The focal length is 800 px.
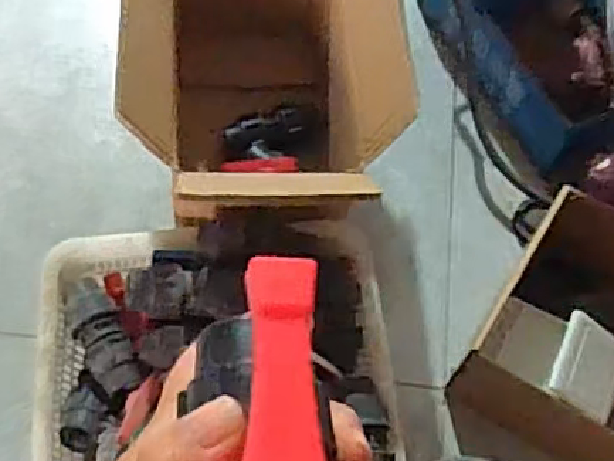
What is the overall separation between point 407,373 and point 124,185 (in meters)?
0.394

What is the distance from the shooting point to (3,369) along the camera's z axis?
81.7cm

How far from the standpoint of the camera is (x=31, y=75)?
97.9cm

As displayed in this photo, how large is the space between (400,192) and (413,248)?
0.084 metres

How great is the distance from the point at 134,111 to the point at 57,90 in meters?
0.365

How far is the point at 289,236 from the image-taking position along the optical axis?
2.367ft

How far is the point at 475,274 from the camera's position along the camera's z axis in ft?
2.918

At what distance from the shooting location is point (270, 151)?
2.972 feet

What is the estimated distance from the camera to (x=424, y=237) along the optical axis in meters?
0.919

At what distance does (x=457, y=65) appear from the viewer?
99.4 centimetres

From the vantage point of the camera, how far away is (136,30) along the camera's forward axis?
0.692 meters

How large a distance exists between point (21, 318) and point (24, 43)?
37.9 cm

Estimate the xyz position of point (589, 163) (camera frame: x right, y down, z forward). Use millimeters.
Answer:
(307, -72, 884)

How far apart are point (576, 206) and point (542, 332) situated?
5.38 inches

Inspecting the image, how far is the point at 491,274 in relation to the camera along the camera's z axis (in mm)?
887

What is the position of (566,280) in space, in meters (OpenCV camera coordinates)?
(0.272, 0.053, 0.847)

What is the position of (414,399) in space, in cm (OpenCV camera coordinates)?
(11.2, 17.7, 83.2)

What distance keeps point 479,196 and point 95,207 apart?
0.448 meters
